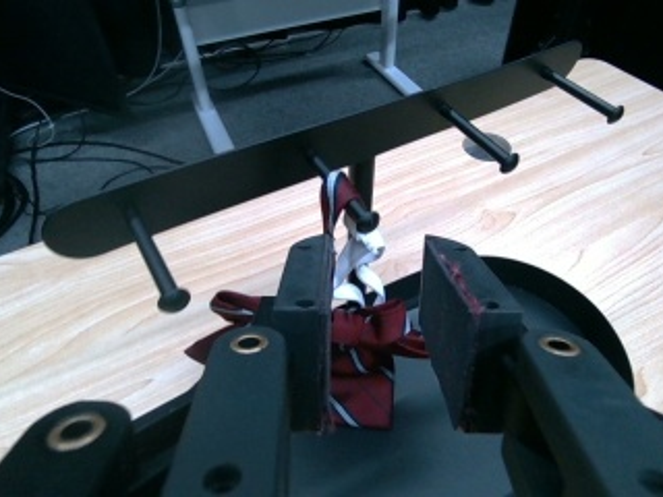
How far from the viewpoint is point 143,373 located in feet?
1.030

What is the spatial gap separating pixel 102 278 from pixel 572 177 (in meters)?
0.438

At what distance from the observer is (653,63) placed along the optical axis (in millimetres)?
1162

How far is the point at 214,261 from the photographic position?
1.239 ft

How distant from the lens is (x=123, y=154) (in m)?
1.550

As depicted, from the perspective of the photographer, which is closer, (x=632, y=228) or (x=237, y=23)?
(x=632, y=228)

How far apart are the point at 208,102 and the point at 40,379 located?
147.3cm

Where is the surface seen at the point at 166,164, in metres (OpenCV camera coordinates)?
(-0.552, -0.281, 1.506)

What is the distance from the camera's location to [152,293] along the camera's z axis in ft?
1.179

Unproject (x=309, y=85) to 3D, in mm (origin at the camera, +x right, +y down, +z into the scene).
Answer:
(-88, -654, 1808)

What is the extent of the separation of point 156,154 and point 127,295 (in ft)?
4.323

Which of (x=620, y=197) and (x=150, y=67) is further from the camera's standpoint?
(x=150, y=67)

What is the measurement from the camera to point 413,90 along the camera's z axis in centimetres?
171.7

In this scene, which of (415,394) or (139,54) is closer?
(415,394)

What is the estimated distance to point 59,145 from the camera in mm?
1587

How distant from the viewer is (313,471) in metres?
0.268

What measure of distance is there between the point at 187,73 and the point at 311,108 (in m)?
0.606

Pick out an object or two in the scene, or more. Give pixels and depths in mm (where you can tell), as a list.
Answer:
- black rack (237,181): 159 mm
- striped tie (359,342)
